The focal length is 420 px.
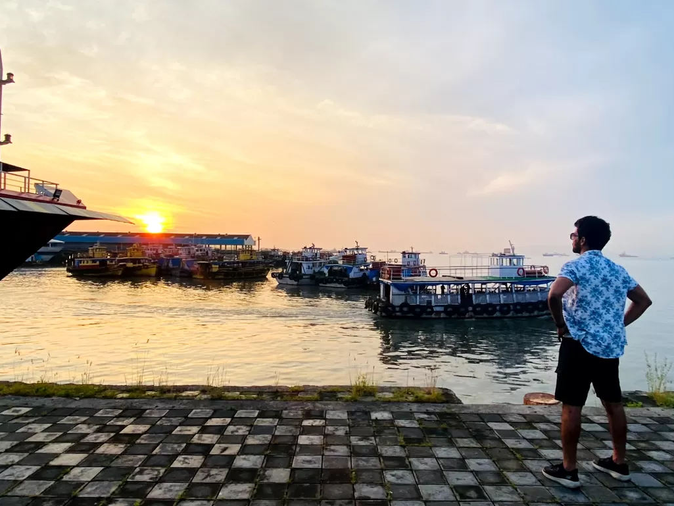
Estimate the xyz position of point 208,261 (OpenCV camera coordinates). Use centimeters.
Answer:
(-1541, 108, 5177)

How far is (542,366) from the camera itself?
1530cm

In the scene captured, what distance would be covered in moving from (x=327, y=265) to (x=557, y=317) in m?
42.5

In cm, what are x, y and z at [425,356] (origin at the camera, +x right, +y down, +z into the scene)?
(352, 410, 1658)

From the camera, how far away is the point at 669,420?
4.64 metres

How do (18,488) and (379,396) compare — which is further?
(379,396)

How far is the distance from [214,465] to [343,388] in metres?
2.56

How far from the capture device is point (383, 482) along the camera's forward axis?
3.37 meters

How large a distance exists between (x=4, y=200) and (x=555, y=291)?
10382 mm

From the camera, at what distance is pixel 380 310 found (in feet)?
82.8

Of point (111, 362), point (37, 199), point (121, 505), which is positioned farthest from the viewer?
point (111, 362)

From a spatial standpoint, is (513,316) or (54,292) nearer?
(513,316)

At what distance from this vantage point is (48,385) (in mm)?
5793

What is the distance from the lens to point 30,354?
15.5 m

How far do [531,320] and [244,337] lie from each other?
16.7 metres

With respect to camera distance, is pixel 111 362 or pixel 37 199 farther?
pixel 111 362

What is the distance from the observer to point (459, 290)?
26.0 metres

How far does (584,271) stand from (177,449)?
3852 mm

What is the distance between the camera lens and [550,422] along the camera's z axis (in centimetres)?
455

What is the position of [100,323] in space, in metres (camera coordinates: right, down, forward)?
(-12.04, 3.61, 22.10)

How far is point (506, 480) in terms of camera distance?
132 inches

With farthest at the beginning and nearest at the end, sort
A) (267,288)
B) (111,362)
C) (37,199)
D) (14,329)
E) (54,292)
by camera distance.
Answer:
(267,288)
(54,292)
(14,329)
(111,362)
(37,199)

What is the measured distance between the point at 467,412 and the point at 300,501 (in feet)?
8.28
